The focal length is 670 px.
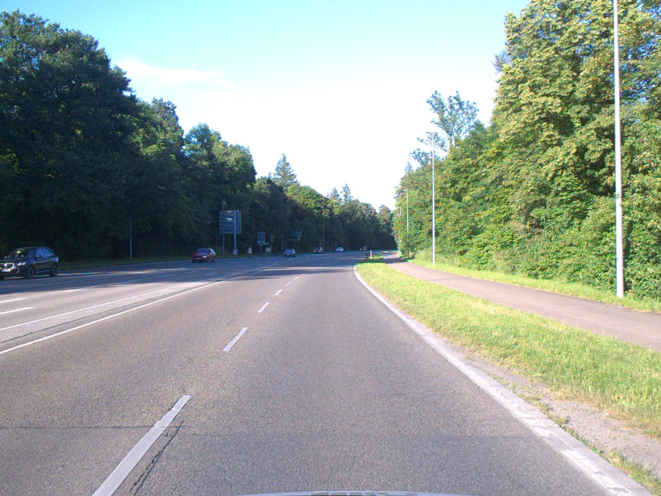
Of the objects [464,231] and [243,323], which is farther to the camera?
[464,231]

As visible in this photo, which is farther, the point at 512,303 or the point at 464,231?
the point at 464,231

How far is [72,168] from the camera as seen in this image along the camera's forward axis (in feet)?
150

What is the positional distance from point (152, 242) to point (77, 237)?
17.9 metres

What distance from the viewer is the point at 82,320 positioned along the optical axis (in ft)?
46.2

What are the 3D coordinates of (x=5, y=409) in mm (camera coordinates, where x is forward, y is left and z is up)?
(6249, 3038, -1440)

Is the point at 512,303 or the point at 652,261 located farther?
the point at 512,303

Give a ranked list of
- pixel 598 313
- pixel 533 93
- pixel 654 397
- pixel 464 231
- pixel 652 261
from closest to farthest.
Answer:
pixel 654 397 < pixel 598 313 < pixel 652 261 < pixel 533 93 < pixel 464 231

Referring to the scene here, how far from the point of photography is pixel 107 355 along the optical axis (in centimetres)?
932

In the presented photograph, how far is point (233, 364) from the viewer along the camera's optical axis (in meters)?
8.64

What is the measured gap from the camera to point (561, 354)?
9816 millimetres

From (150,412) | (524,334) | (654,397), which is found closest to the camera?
(150,412)

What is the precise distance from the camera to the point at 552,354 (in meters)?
9.59

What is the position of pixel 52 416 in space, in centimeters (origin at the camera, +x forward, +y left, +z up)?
(604, 252, -145)

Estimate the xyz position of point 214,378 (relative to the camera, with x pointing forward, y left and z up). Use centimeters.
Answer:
(782, 136, -145)

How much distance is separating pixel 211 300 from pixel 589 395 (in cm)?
1374

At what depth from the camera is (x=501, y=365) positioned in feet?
29.5

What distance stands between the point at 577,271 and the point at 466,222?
920 inches

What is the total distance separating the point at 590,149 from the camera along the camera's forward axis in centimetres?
2740

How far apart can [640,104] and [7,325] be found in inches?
1022

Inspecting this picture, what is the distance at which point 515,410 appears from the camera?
6.65 metres

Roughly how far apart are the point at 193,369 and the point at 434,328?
5.74 metres

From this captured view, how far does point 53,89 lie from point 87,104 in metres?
3.28
